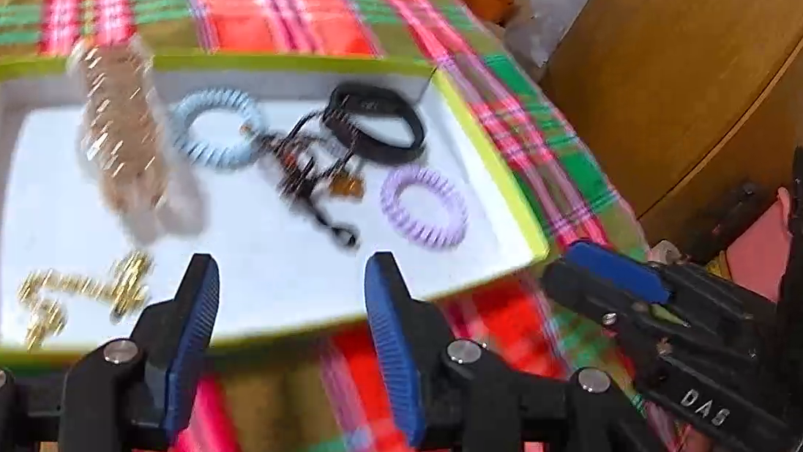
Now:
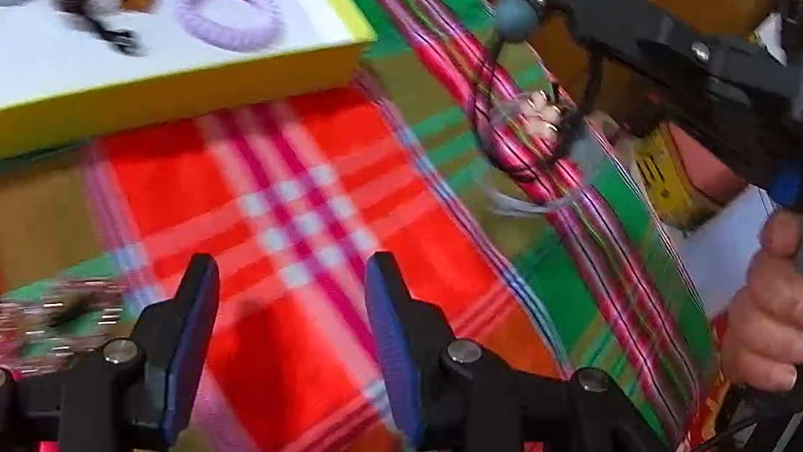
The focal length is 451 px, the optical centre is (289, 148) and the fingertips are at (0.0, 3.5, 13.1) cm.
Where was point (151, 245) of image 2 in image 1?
[375, 428]
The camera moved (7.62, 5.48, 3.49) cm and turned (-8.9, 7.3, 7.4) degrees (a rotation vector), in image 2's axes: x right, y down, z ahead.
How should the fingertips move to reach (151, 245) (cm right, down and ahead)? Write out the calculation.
In image 1: (375, 428)
Lens distortion: too large to triangulate
Depth ~ 14.9 cm
Right of the camera ~ -4.8 cm
Down from the camera ~ 3.4 cm
Offset = (right, down, depth) - fingertips = (-4.8, 3.4, 14.9) - (0.0, 3.5, 13.1) = (-4.8, -0.1, 1.8) cm
Between the fingers? no
